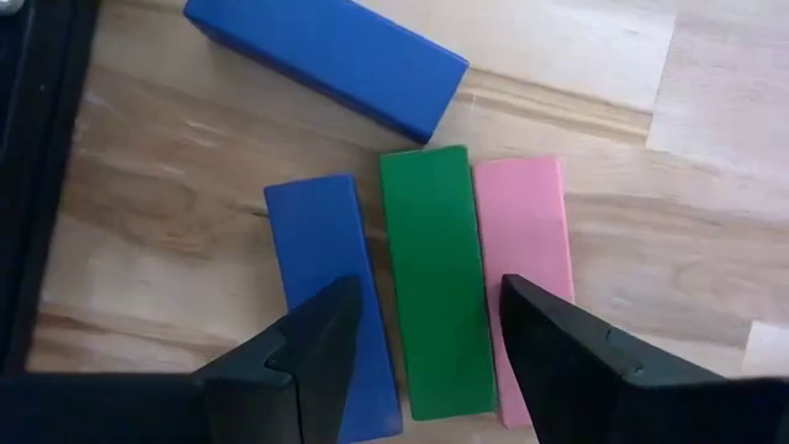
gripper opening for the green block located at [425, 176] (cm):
2.3
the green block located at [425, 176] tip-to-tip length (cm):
7.1
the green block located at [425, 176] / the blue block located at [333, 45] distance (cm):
4.4
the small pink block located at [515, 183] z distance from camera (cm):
10.9
